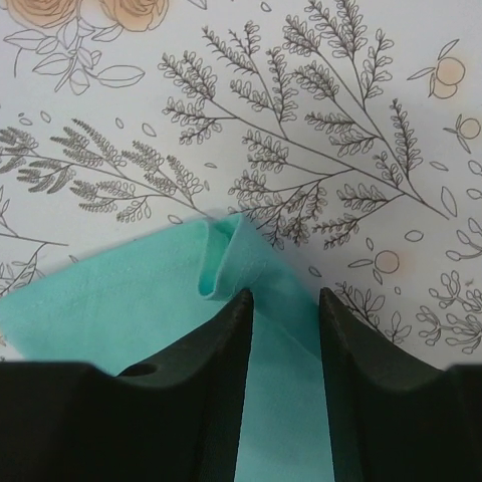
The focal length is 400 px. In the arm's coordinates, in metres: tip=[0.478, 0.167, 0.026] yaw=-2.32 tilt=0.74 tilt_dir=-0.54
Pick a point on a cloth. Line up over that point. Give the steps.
Cloth: at (105, 311)
Where the gripper would land: (286, 293)
Gap right in the image ≈ -0.080 m
Gap up in the image ≈ -0.013 m
Image right, in the arm's axes = (cos(yaw), sin(yaw)) = (cos(-2.32), sin(-2.32)) = (-0.681, -0.732)
Image up, in the arm's axes = (-sin(yaw), cos(yaw)) = (0.732, -0.681)
Move = gap right * image right + gap up * image up = -0.080 * (-0.681, -0.732) + (-0.013) * (0.732, -0.681) = (0.045, 0.067) m
Goal = tip + move = (0.478, 0.167) + (0.045, 0.067) = (0.523, 0.234) m
Distance to move = sqrt(0.045^2 + 0.067^2) = 0.081 m
Lined up before the move (within 0.02 m)? 0.081 >= 0.02, so no
